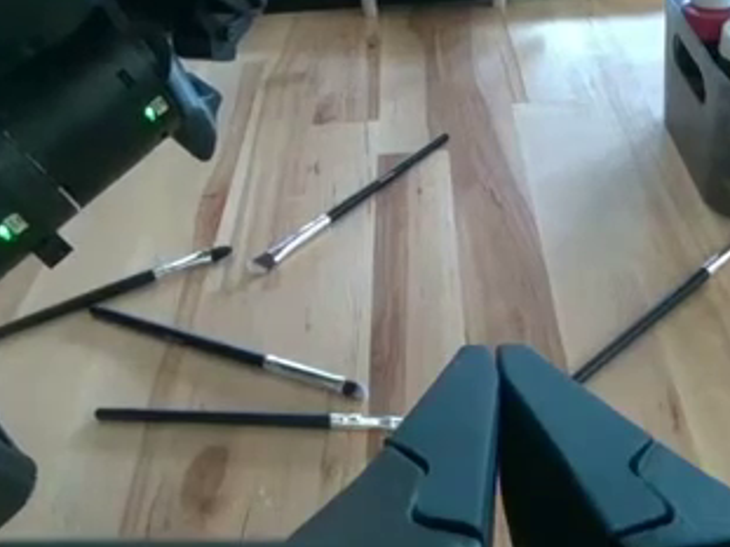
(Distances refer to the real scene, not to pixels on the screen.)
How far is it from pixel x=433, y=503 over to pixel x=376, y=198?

The 3D distance between pixel x=433, y=503 and pixel x=376, y=198 comes to 38.0cm.

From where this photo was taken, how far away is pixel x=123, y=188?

The distance between the camera and pixel x=123, y=188 comes out to 47.2cm.

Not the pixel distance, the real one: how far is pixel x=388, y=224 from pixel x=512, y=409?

The distance from pixel x=388, y=224 to pixel x=512, y=409 is 33.5cm.

